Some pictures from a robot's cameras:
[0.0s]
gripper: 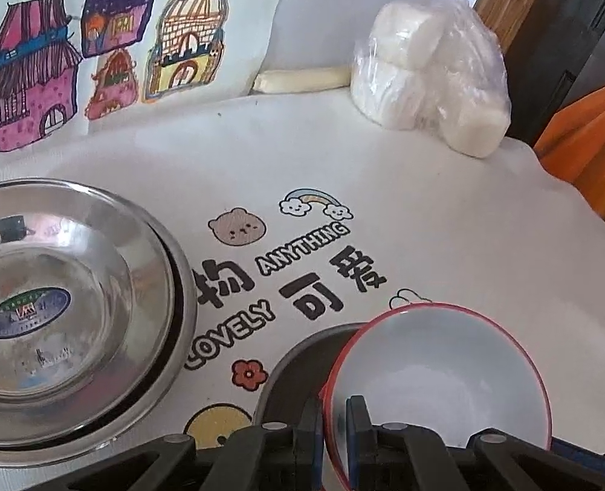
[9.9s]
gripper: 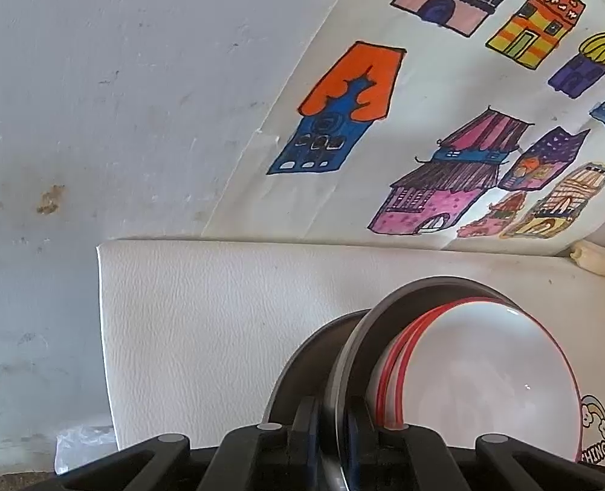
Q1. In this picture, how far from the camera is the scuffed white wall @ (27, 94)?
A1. About 140 millimetres.

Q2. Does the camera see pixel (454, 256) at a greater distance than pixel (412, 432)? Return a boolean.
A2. True

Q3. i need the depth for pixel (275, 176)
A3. About 223 millimetres.

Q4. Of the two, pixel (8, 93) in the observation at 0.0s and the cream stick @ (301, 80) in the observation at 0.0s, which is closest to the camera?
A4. Pixel (8, 93) in the observation at 0.0s.

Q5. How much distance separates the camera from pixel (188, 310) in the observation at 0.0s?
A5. About 209 millimetres.

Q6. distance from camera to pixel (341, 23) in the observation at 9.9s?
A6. About 156 millimetres.

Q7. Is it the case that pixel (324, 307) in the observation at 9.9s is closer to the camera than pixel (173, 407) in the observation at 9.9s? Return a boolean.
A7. False

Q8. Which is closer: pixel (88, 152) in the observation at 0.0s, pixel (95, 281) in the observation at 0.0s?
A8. Pixel (95, 281) in the observation at 0.0s.

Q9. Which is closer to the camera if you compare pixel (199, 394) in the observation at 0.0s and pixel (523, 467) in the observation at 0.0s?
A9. Pixel (523, 467) in the observation at 0.0s.

